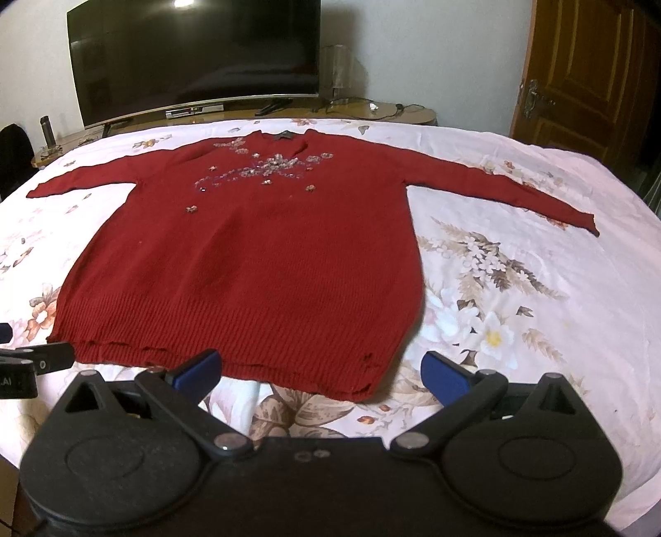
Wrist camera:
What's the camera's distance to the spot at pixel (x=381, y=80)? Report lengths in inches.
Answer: It's 46.9 inches away.
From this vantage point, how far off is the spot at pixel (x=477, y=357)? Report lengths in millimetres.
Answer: It's about 236 millimetres away.
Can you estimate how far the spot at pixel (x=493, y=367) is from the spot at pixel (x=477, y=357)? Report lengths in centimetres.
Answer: Straight line: 1.7 centimetres.
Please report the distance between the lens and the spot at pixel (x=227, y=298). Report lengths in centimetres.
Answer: Looks like 26.8 centimetres.
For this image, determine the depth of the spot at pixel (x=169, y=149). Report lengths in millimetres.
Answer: The spot at pixel (x=169, y=149) sits about 583 millimetres away.
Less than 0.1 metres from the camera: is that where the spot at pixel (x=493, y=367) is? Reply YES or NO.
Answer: NO
